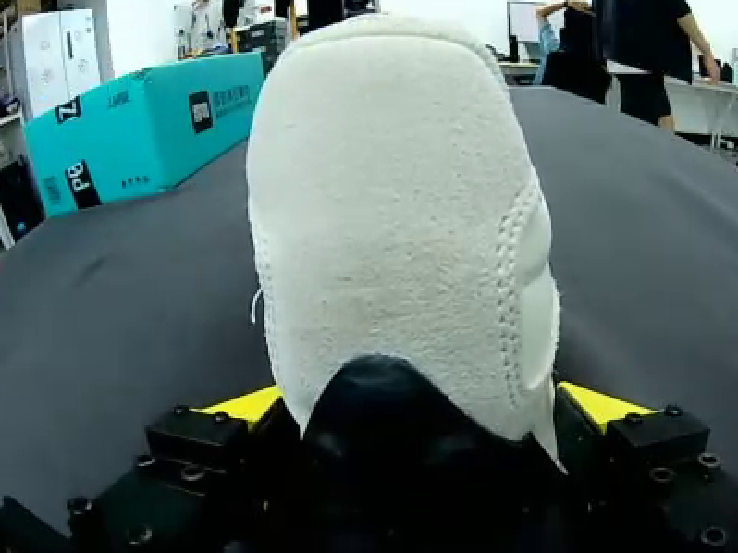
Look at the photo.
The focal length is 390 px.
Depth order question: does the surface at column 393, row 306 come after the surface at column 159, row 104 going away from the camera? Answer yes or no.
No

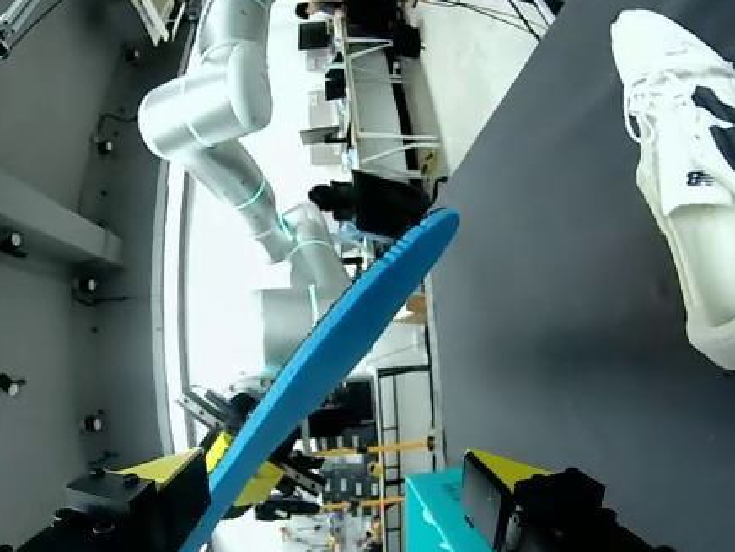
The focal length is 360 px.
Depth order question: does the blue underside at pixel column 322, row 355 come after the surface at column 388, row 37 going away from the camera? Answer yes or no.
No

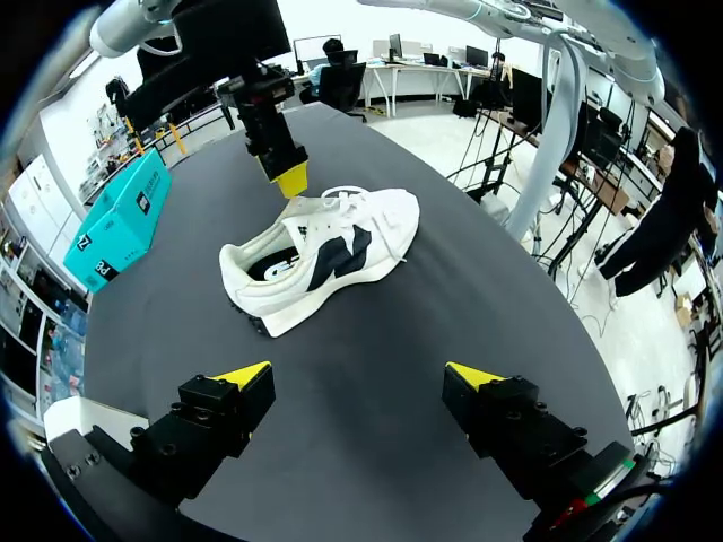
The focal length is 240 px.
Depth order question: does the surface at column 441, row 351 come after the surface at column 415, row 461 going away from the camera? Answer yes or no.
Yes

